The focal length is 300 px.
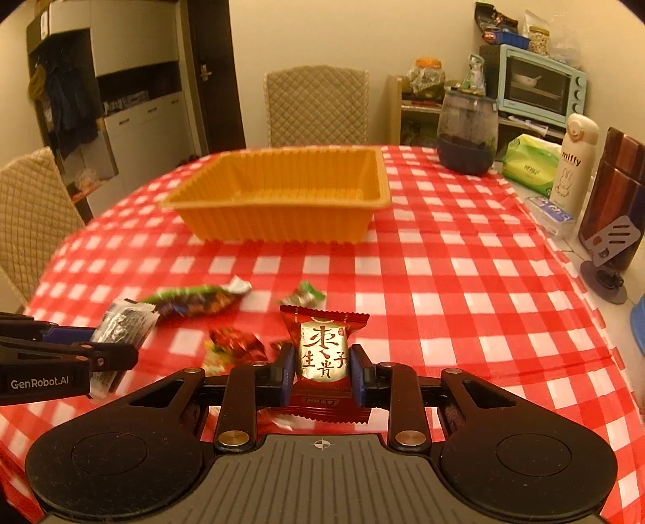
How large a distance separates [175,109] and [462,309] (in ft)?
10.821

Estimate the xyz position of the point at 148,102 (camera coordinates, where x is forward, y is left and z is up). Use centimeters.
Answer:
(209.1, 160.0, 162.4)

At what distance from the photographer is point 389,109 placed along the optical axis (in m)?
1.162

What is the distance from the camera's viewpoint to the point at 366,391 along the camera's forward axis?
0.096m

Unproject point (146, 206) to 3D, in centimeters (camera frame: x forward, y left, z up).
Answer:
(50.4, 34.2, 14.0)

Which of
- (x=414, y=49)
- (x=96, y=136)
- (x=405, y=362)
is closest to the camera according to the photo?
(x=405, y=362)

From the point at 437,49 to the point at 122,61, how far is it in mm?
2409

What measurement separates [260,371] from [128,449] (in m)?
0.053

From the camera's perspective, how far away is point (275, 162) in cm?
47.6

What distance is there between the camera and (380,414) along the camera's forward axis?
7.50 inches

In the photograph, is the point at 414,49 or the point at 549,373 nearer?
the point at 549,373

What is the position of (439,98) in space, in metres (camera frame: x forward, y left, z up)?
(1.044, -0.499, 0.764)

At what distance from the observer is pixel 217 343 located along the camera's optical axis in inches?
8.71

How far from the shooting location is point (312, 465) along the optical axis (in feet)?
0.165

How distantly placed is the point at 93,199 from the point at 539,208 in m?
2.512

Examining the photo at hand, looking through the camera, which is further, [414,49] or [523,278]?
[414,49]

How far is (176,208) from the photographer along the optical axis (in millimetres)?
328

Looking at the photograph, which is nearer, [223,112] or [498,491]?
[498,491]

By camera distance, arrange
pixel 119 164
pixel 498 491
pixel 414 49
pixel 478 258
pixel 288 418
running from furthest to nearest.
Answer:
pixel 119 164 > pixel 414 49 > pixel 478 258 > pixel 288 418 > pixel 498 491

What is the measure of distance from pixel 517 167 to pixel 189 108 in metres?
3.312

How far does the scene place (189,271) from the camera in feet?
1.118

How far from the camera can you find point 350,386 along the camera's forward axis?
12.7cm

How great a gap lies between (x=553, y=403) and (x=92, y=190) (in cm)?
258.4
